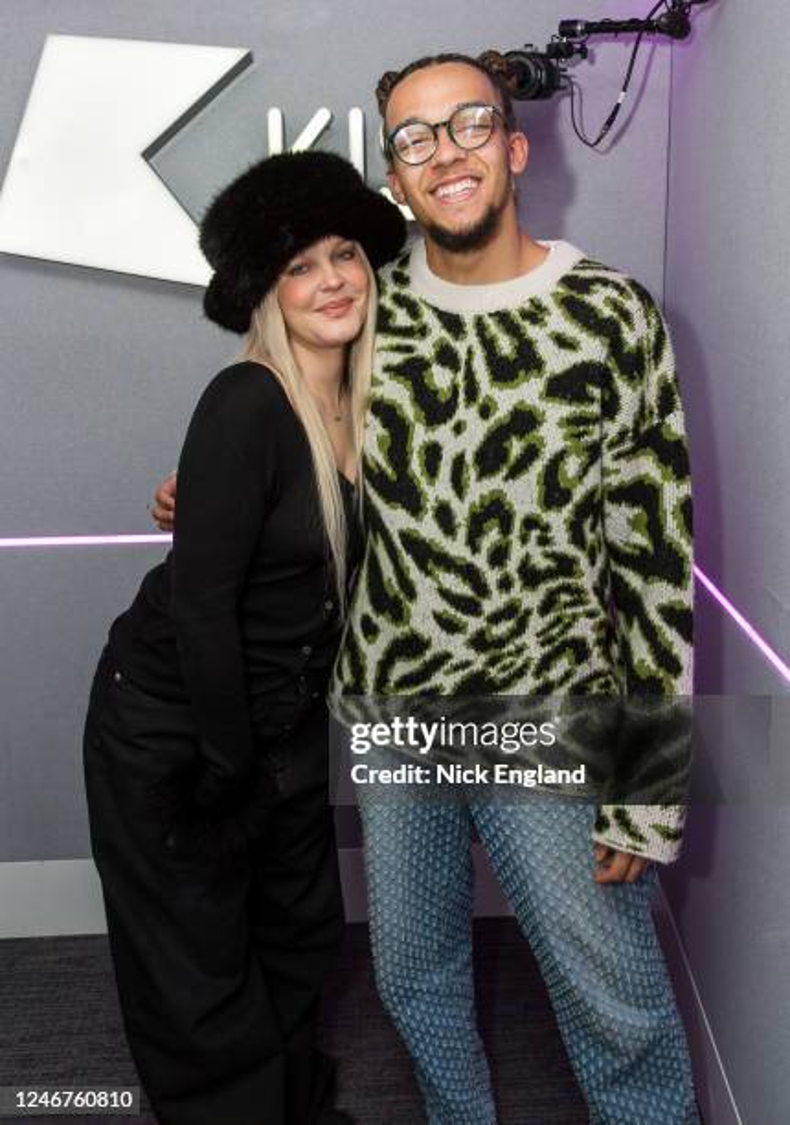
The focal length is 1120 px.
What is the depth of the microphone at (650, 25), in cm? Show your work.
Opposite edges: (560, 22), (691, 21)
Actual size parallel to the image plane ≈ 24.6 cm
Size in the image = √((691 − 560)² + (22 − 21)²) = 131 px
Distance from the camera = focal length × actual size ÷ size in the image = 1120 × 24.6 ÷ 131 = 210.3 cm
